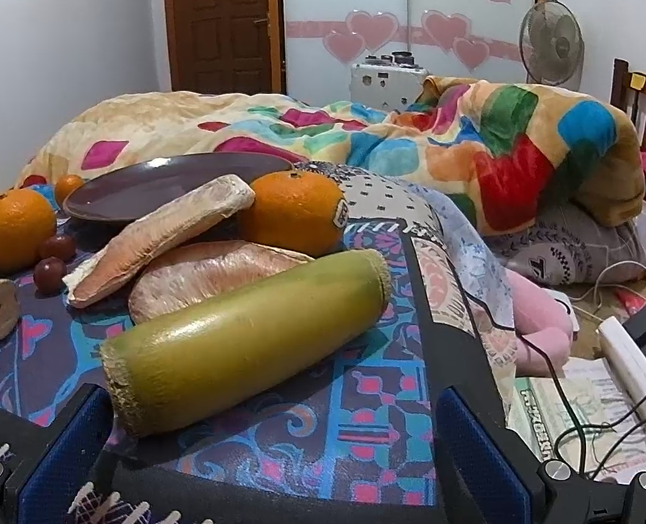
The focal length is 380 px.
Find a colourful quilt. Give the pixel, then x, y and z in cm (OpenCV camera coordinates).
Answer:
(502, 152), at (31.9, -19.4, 60.5)

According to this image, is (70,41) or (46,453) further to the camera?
(70,41)

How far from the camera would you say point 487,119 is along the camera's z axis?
0.661 metres

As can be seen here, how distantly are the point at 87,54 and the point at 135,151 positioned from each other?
1.689 metres

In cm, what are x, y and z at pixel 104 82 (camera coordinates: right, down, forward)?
(-124.9, -109.9, 182.4)

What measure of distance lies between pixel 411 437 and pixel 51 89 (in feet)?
6.675

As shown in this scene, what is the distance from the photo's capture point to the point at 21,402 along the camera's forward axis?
4.20 inches

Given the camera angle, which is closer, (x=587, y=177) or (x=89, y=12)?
(x=587, y=177)

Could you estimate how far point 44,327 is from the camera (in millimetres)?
149

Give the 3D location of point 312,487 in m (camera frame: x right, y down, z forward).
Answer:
(-0.001, 0.066, 0.099)

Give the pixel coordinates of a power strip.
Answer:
[638,368]

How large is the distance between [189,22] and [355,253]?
2919mm

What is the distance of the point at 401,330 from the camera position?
0.535ft

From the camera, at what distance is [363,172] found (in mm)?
344

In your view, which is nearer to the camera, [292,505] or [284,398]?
[292,505]

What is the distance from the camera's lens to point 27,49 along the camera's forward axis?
114.1 cm

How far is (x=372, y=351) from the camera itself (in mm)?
152

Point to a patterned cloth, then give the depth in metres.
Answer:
[347, 430], 0.118 metres

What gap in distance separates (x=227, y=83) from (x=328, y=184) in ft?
8.915

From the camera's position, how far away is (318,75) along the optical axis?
1.947m
